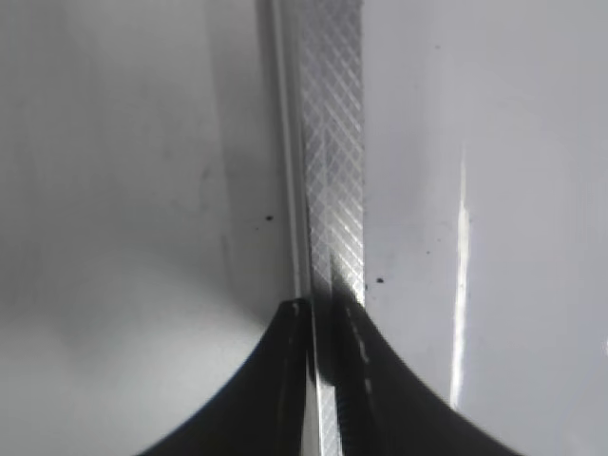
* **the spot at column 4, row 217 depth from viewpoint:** 4 inches
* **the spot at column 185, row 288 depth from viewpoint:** 5 inches
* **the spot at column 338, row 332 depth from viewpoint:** 4 inches
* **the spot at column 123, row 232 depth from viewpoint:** 4 inches
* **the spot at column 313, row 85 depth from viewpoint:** 4 inches
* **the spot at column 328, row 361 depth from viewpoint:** 5 inches
